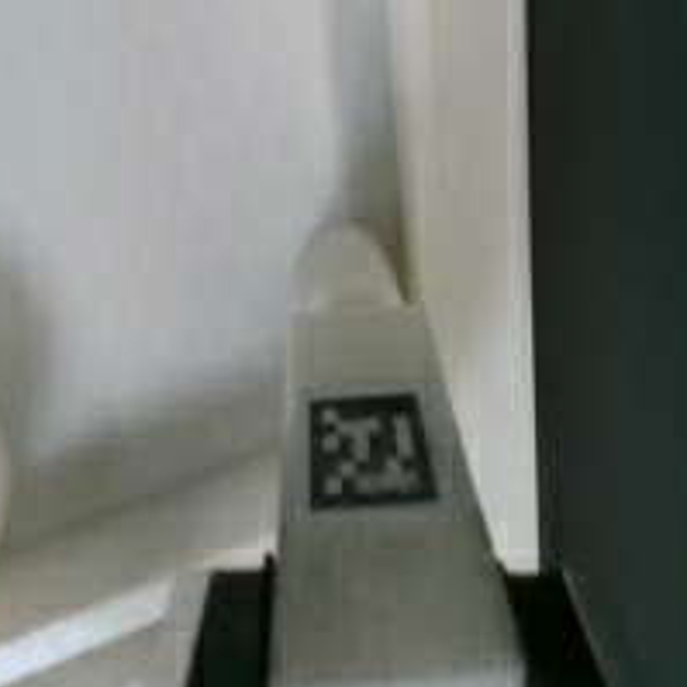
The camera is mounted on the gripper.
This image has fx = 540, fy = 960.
Prompt: Tell me the distance from the camera to the point at (381,281). Give it in cm. Roughly is fine.
Response: 14

Prompt: Along the viewing direction, how far away is the point at (132,436), in cm? Roughly is fine.
Response: 16

Prompt: Distance of the point at (212,208) from the lens, in cm? Roughly is fine.
Response: 15

Prompt: Depth to the point at (395,198), please. Give it in cm. Roughly is fine.
Response: 15

